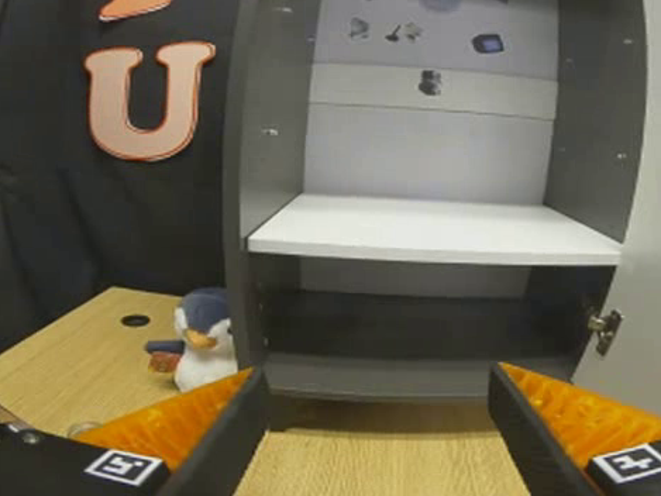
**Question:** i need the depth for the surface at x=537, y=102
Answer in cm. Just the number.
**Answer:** 68.7

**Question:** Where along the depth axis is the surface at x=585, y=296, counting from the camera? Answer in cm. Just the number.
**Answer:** 50.5

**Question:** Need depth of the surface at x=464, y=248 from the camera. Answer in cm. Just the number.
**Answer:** 45.0

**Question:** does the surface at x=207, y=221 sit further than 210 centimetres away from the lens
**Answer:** no

